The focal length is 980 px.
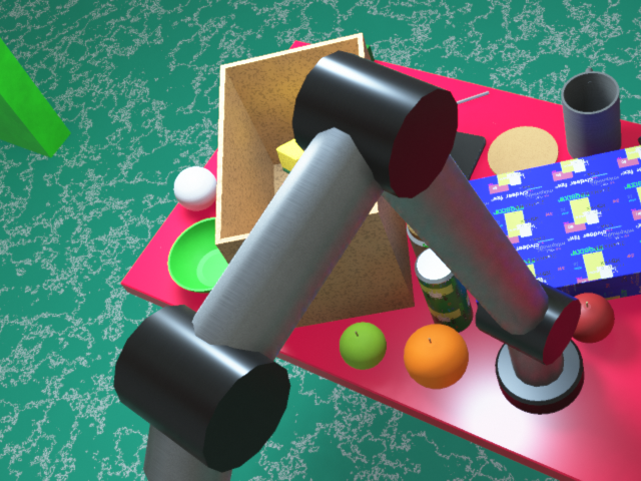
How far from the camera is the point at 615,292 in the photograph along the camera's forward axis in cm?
122.1

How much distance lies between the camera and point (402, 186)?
66.7 cm

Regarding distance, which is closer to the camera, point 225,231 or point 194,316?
point 194,316

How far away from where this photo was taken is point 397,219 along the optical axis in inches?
51.13

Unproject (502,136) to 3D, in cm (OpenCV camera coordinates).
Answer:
(26.4, -15.1, 142.4)

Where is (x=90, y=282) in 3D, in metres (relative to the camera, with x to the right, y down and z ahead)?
(-0.579, 0.105, 2.484)

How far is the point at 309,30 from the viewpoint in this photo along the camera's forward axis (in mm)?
2783

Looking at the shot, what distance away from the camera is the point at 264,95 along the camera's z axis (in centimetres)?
139.1

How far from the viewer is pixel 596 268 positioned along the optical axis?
1206 millimetres

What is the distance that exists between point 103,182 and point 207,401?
2143 millimetres

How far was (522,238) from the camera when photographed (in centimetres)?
125.9

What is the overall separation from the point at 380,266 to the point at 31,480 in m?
1.317

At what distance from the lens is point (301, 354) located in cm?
131.7

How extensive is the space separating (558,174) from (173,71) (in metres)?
1.758

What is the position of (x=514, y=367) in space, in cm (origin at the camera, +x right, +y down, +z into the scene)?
(22.9, 14.9, 115.4)

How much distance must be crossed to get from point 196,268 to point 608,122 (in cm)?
61.4

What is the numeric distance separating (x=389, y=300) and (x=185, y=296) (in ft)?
1.031

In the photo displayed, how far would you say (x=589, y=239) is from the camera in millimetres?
1231

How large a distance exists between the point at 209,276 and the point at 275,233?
79.4cm
